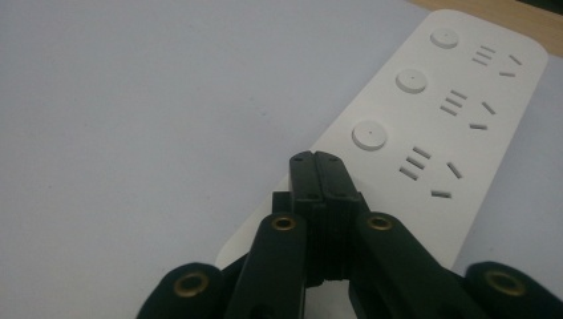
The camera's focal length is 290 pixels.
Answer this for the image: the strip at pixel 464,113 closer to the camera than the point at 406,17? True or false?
true
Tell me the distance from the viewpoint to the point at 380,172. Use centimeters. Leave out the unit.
11.6
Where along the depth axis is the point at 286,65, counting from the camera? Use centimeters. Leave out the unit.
19.4
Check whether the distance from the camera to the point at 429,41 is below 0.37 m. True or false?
true
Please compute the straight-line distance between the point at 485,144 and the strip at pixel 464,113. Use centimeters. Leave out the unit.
1.7
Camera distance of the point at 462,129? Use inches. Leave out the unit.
5.0
